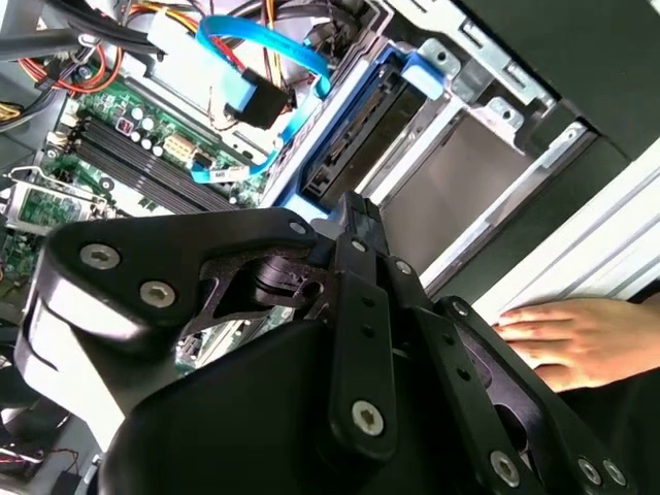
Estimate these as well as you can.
From where the picture was taken, pixel (563,294) is about 40.6 centimetres away.
From where the picture was taken, pixel (473,185) is about 23.6 centimetres away.
From where the picture was taken, pixel (178,114) is about 31.0 centimetres away.
From where the picture was taken, pixel (172,47) is about 11.6 centimetres away.
